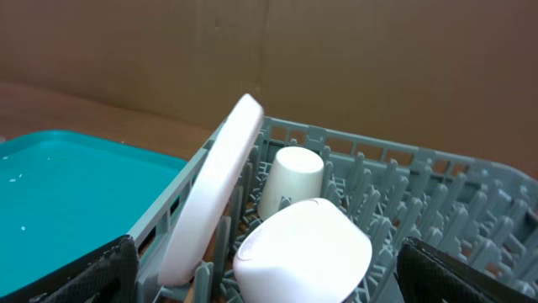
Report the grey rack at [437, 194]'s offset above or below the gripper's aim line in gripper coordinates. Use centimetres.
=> down by 13.8
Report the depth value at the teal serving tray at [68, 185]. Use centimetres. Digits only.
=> 38.4
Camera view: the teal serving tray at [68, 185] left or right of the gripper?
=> left
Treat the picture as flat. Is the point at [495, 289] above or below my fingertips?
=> below
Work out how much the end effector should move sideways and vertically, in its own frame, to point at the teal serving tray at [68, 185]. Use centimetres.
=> left by 28.4, down by 13.4
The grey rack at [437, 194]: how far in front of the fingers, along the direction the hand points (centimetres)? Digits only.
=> 24.5
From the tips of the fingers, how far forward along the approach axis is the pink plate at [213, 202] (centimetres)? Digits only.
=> 7.2
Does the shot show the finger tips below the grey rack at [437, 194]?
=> yes
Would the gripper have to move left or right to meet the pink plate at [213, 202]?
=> left
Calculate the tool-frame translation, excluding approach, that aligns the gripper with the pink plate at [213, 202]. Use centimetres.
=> left by 3.4, down by 3.1
